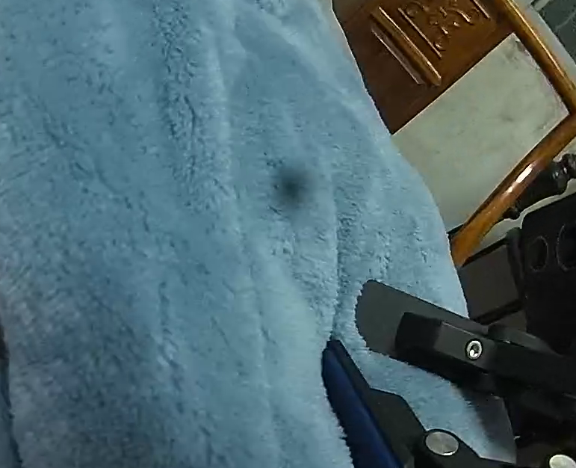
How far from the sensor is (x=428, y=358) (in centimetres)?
12.5

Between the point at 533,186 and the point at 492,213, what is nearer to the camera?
the point at 492,213

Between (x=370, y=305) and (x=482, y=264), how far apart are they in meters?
1.118

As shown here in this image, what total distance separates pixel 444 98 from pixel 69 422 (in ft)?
4.630

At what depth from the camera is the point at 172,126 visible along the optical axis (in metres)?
0.081

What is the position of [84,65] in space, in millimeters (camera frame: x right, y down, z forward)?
(-37, -32, 77)

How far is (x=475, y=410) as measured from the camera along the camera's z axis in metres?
0.126

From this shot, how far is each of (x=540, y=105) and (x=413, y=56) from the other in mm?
759

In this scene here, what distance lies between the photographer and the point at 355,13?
67.3 centimetres

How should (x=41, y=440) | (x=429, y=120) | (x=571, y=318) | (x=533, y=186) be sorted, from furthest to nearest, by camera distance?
(x=429, y=120) > (x=533, y=186) > (x=571, y=318) > (x=41, y=440)

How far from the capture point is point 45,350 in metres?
0.060

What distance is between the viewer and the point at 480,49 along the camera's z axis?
2.093ft

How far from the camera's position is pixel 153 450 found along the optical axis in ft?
0.192

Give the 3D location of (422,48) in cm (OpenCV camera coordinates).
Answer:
(22.3, -28.3, 66.2)

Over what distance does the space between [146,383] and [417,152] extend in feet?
4.689

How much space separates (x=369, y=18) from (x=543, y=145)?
335 mm

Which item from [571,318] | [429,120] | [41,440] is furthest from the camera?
[429,120]

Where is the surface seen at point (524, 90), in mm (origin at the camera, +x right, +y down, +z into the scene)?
(715, -405, 1180)

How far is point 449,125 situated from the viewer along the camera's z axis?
1.323 metres

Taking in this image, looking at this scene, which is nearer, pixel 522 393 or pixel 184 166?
pixel 184 166

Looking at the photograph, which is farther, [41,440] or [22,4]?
[22,4]

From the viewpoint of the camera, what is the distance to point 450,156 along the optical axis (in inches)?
53.52

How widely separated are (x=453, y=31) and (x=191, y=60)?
2.215 feet
